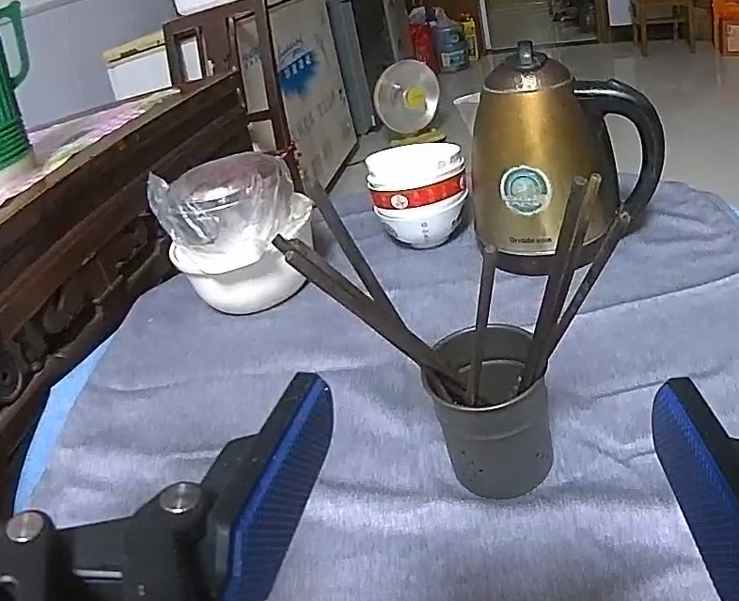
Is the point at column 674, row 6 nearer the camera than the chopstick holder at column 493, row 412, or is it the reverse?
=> The nearer one is the chopstick holder at column 493, row 412.
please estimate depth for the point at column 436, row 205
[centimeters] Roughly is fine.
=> I'd say 66 centimeters.
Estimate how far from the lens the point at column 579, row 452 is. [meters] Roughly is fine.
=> 0.41 meters or so.
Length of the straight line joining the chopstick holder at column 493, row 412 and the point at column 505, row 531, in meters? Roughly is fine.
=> Straight line: 0.10 meters.
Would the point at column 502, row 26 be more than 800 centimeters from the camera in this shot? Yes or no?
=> No.
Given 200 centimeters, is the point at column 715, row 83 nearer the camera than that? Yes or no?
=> No.
